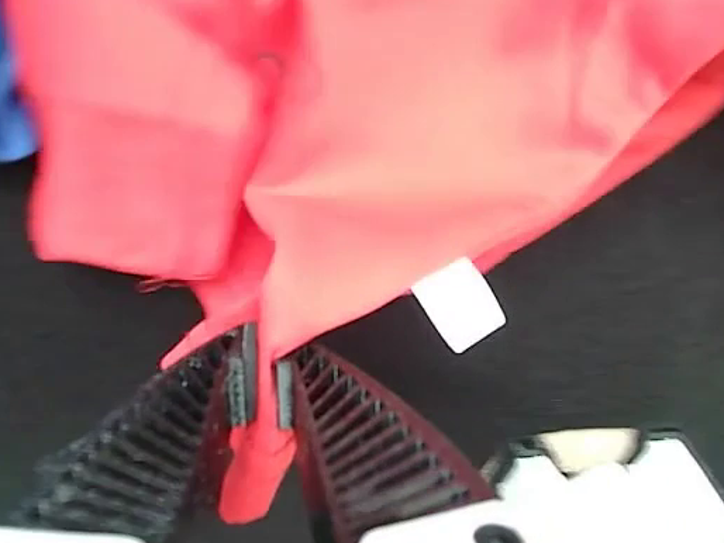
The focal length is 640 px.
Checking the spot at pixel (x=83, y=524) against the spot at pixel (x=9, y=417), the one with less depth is the spot at pixel (x=83, y=524).
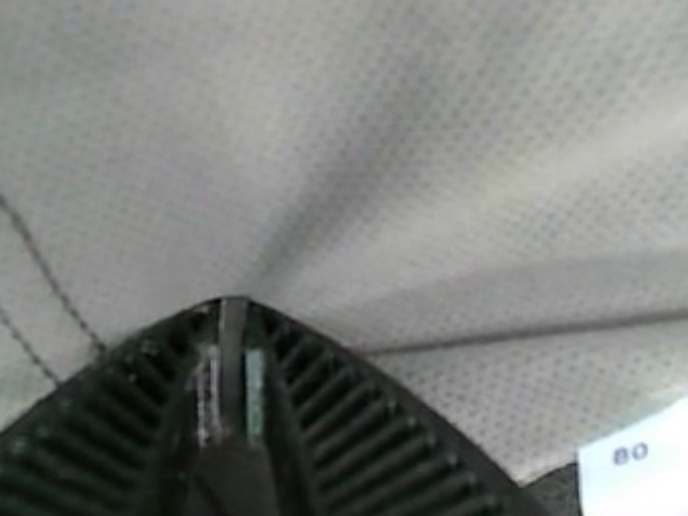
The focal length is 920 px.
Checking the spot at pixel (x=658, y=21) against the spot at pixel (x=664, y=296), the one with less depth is the spot at pixel (x=658, y=21).
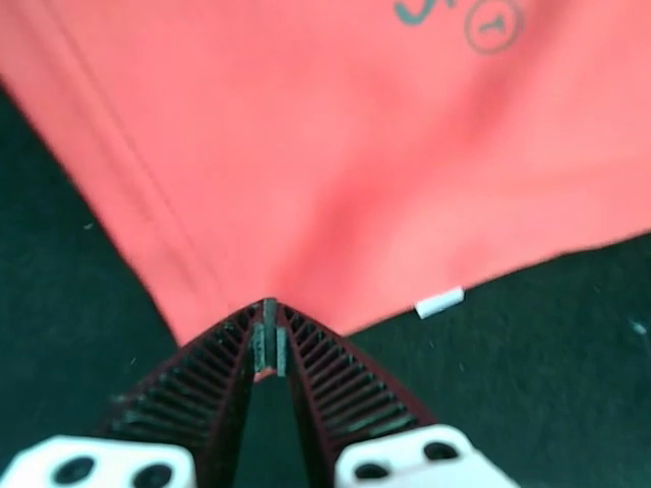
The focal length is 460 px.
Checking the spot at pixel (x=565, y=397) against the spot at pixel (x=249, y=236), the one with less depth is the spot at pixel (x=249, y=236).
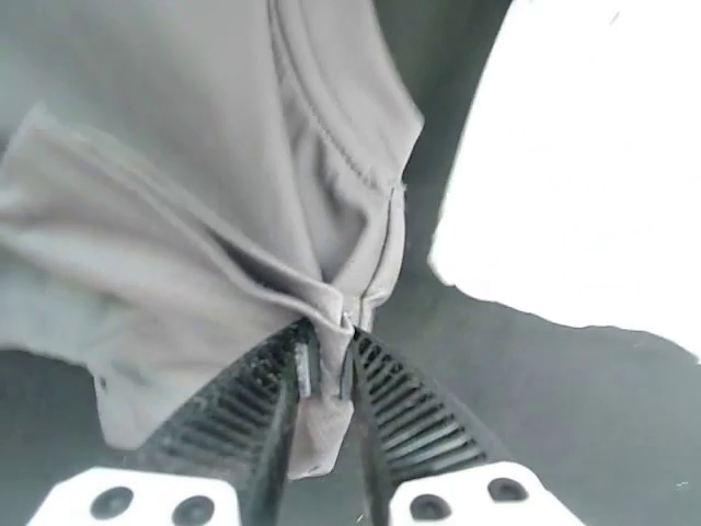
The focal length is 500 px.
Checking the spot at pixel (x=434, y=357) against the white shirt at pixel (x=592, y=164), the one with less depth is the white shirt at pixel (x=592, y=164).
